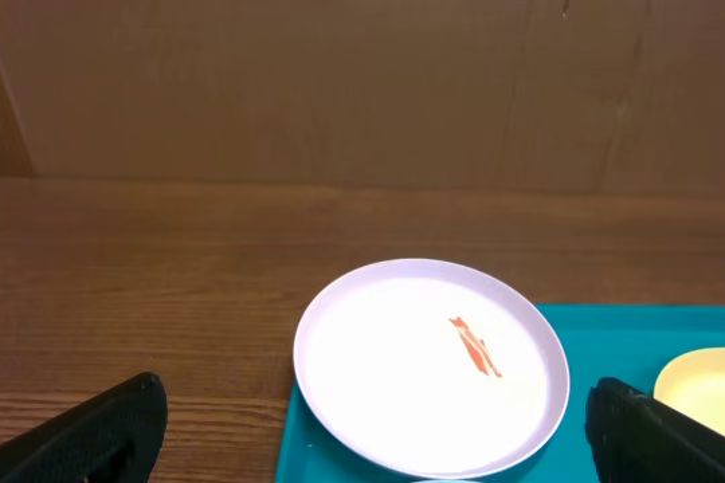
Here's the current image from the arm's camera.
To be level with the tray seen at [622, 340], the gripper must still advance 21 centimeters.
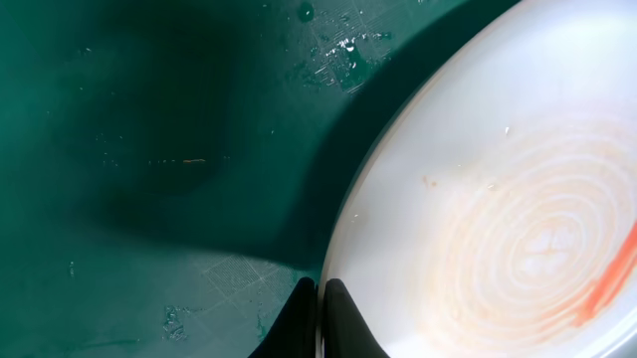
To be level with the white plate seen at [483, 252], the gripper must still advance 2 centimeters.
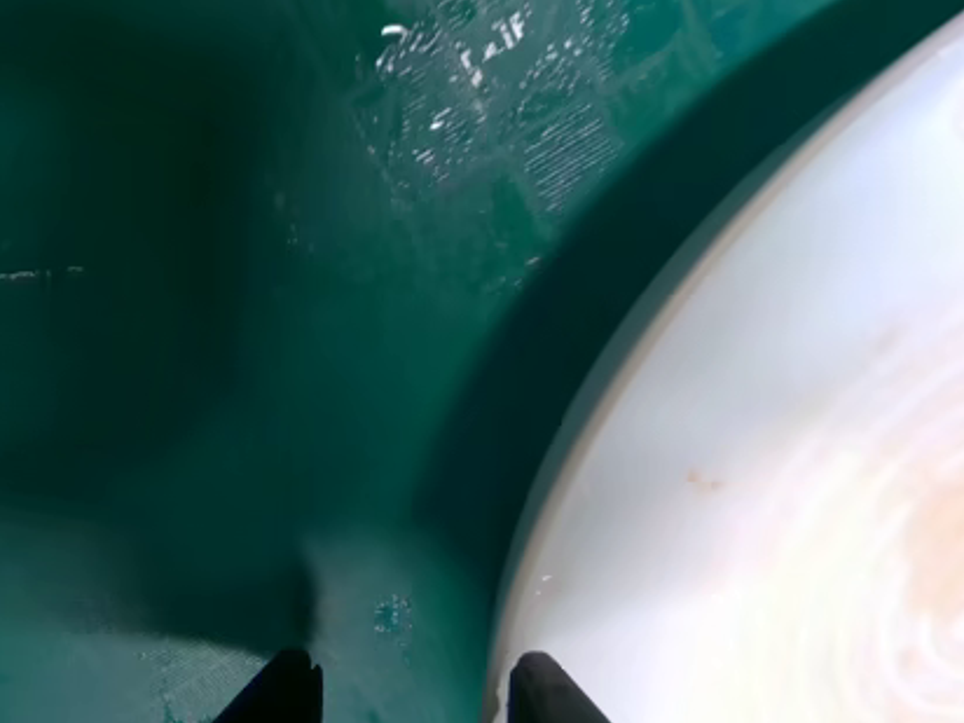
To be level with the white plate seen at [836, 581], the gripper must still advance 3 centimeters.
